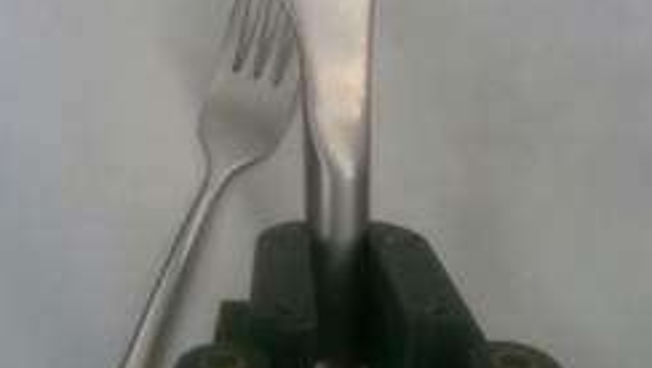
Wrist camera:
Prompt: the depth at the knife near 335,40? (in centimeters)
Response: 9.5

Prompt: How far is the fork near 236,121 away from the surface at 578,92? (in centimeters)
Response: 9.3

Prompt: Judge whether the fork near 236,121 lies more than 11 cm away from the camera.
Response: Yes.

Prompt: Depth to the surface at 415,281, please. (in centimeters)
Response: 7.9

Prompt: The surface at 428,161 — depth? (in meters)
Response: 0.158

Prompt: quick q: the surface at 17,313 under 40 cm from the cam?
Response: Yes.

